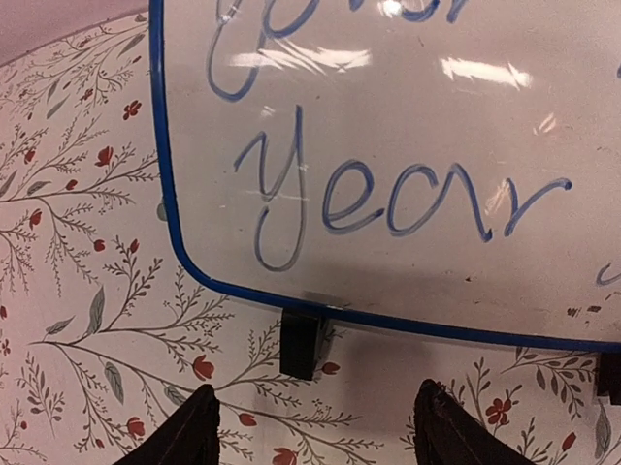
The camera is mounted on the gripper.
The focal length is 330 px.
the spot at column 120, row 22 or the spot at column 436, row 223 in front:
the spot at column 436, row 223
more remote of the spot at column 23, row 259 and the spot at column 286, row 407:
the spot at column 23, row 259
the spot at column 380, row 203 depth (from camera):
0.10 meters
the spot at column 405, row 95 distance from viewpoint:
0.08 meters
sensor-to-spot at column 358, row 24 distance:
0.07 meters
the spot at column 23, row 259 / the spot at column 405, row 95 distance:
0.25 meters
measured distance the spot at column 358, row 24 to the spot at column 120, row 22:
0.32 meters
